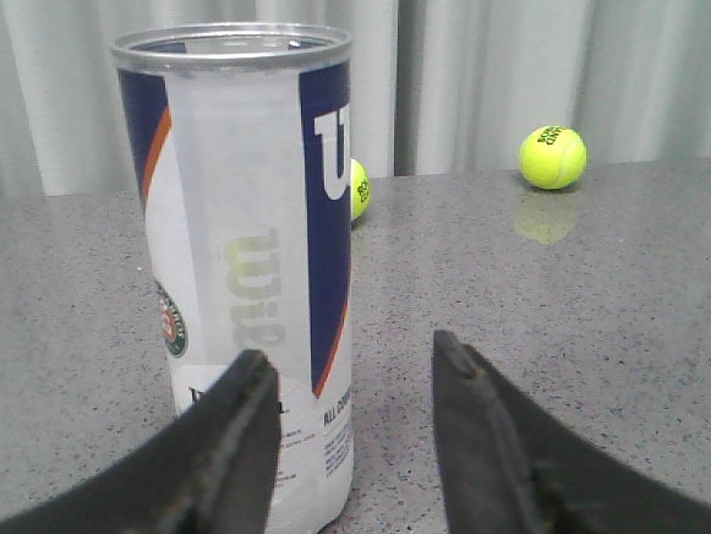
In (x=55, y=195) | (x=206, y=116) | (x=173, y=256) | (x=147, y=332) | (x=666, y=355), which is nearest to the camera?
(x=206, y=116)

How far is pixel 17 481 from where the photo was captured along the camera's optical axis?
0.300 metres

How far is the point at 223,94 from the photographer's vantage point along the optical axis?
0.543 feet

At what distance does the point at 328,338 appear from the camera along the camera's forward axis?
0.724 feet

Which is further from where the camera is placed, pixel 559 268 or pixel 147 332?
pixel 559 268

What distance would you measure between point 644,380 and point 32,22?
586 mm

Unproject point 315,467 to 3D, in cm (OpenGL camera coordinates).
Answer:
(-1.6, -8.0, -24.4)

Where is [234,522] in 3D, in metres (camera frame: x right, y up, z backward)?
(-0.017, -0.035, -0.084)

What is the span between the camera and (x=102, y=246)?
1.729 feet

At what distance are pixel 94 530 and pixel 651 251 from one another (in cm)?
52.8

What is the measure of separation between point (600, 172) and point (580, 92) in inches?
3.69

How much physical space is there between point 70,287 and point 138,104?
337 mm

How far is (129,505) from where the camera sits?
6.7cm

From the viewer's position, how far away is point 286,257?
7.69 inches

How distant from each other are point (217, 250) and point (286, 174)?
1.33 inches

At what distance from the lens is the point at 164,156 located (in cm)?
17.9

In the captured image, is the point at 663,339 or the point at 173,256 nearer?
the point at 173,256

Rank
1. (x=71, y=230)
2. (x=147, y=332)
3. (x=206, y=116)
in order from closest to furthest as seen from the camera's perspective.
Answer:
(x=206, y=116)
(x=147, y=332)
(x=71, y=230)

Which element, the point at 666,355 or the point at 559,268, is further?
the point at 559,268

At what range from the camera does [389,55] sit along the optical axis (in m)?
0.614

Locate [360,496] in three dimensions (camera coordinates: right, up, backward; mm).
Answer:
(2, -110, -293)

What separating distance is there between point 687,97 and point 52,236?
0.737 meters

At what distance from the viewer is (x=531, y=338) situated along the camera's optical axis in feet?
1.323
